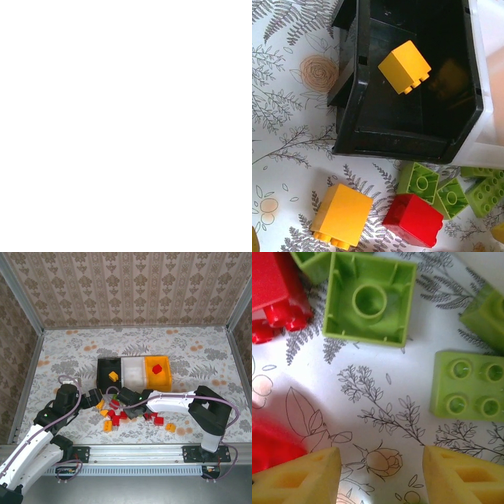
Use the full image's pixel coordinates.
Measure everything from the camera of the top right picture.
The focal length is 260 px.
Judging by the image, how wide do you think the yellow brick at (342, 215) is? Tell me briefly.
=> 3.9 centimetres, roughly.
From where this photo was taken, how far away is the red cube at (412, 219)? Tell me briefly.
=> Depth: 22.0 centimetres.
